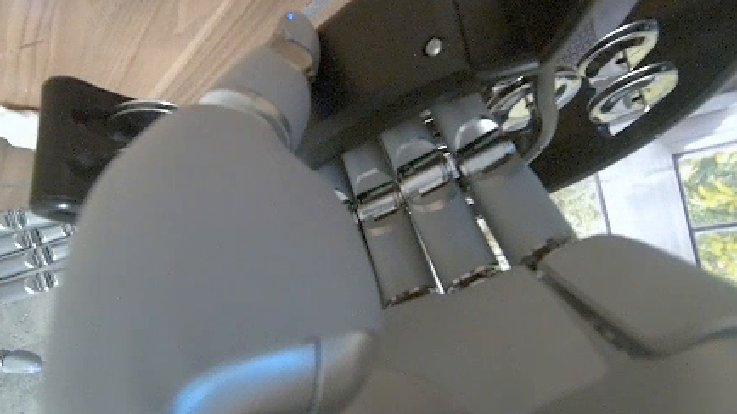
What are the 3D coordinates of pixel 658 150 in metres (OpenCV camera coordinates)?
(0.287, -0.052, 0.379)

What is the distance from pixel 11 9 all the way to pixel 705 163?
57.7 centimetres

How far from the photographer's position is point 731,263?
0.360 metres

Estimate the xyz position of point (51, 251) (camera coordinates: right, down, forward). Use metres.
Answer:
(-0.324, 0.042, 0.381)

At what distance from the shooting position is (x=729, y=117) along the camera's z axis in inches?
13.76

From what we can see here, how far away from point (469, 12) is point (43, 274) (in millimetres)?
459

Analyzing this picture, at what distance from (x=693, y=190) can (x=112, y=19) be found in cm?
53.2

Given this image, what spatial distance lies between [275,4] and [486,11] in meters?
0.285

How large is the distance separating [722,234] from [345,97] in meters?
0.424

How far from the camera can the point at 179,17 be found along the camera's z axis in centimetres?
31.3

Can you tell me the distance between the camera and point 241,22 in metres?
0.344

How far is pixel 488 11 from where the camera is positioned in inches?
4.01

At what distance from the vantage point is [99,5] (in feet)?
0.897

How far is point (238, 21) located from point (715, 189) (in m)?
0.466

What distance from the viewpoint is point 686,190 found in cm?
37.2

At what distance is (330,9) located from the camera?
1.211 feet

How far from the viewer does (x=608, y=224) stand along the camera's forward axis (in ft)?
1.340

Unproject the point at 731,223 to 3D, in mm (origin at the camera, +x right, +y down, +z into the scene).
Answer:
(338, 14, 357)
